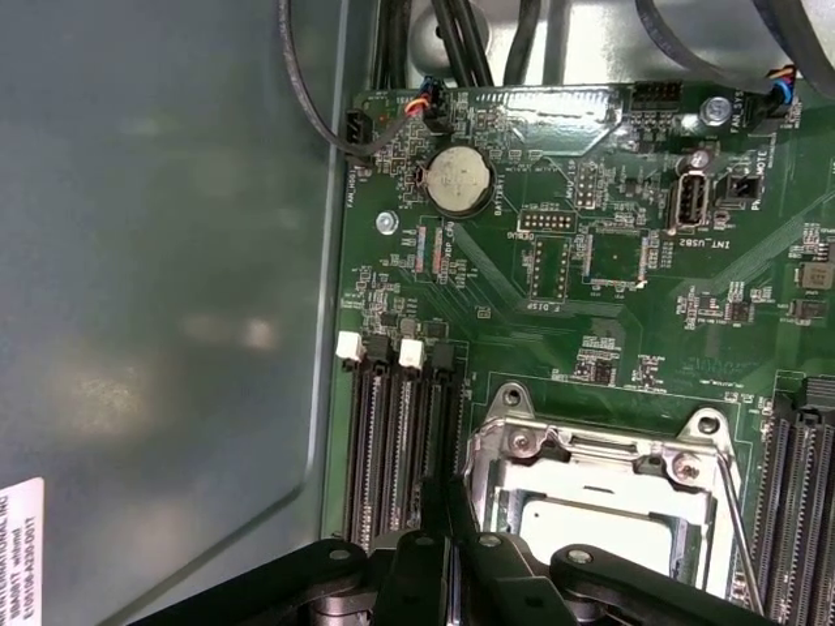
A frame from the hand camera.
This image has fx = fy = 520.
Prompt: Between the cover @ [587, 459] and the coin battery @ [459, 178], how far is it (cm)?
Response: ~9.2 cm

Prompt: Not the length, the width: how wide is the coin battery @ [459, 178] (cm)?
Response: ~2.1 cm

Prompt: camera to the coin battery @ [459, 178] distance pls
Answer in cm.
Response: ~15.8 cm

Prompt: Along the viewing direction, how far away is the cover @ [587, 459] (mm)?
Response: ~150 mm

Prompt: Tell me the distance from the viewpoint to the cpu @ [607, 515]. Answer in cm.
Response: ~14.8 cm

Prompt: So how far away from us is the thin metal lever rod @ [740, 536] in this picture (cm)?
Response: ~14.2 cm

